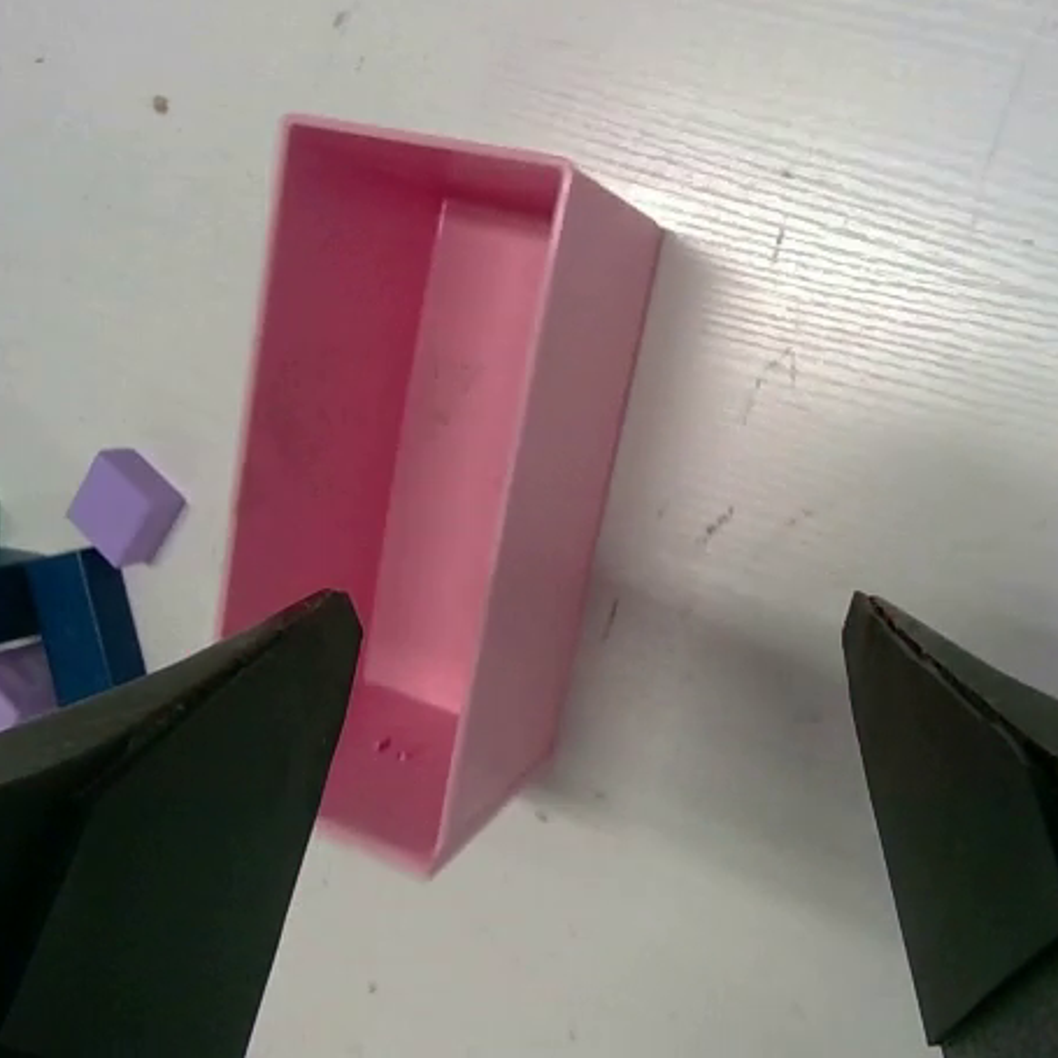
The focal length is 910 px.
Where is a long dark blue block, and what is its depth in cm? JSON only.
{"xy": [87, 626], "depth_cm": 32.1}
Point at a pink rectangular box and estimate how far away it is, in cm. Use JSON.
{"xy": [459, 289], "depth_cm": 27.3}
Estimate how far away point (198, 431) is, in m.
0.31
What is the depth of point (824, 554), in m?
0.25
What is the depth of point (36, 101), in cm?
31.8
